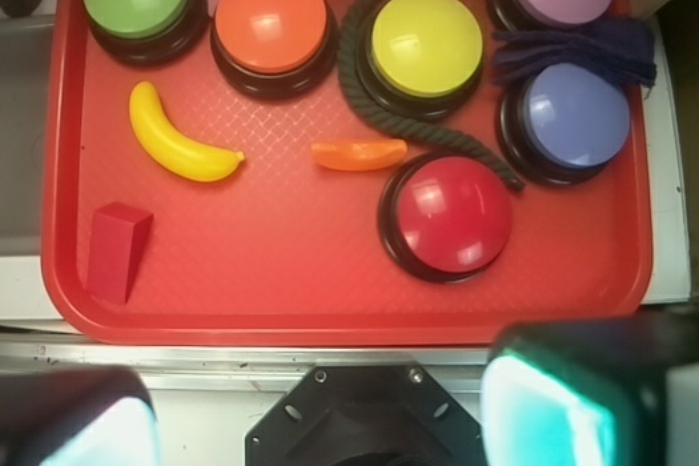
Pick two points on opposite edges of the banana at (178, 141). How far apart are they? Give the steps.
Physical span ~ 7.9 cm
Endpoints: (129, 104), (225, 177)
Apparent span = sqrt((225 - 129)**2 + (177 - 104)**2) = 121 px
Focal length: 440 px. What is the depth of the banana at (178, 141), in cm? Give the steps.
Distance = focal length * physical span / apparent span = 440 * 7.9 / 121 = 28.7 cm
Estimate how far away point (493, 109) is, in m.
0.30
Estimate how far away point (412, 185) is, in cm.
26.7
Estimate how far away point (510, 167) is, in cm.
29.6
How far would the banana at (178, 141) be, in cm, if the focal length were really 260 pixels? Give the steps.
Distance = focal length * physical span / apparent span = 260 * 7.9 / 121 = 17.0 cm
